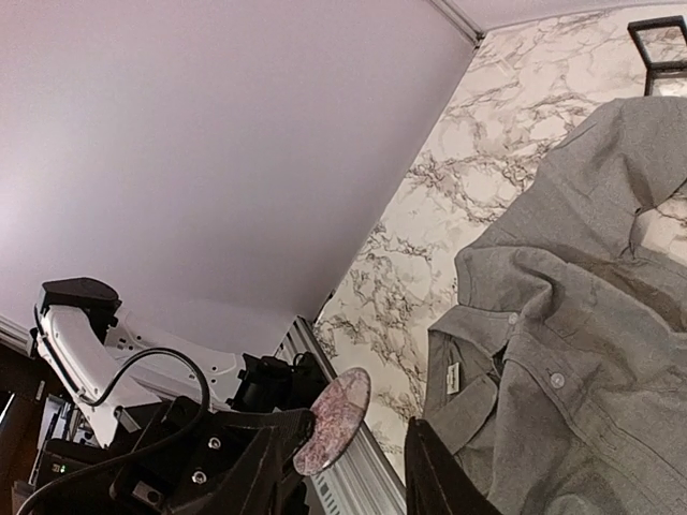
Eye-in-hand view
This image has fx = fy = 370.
which nearer the brooch at (x=333, y=421) or the spot at pixel (x=438, y=368)	the brooch at (x=333, y=421)
measured distance the spot at pixel (x=425, y=373) to the brooch at (x=333, y=421)	33.0 centimetres
sensor-to-spot at pixel (x=395, y=274) distance	55.6 centimetres
the spot at pixel (x=551, y=84)-the spot at pixel (x=451, y=399) closer to camera	the spot at pixel (x=451, y=399)
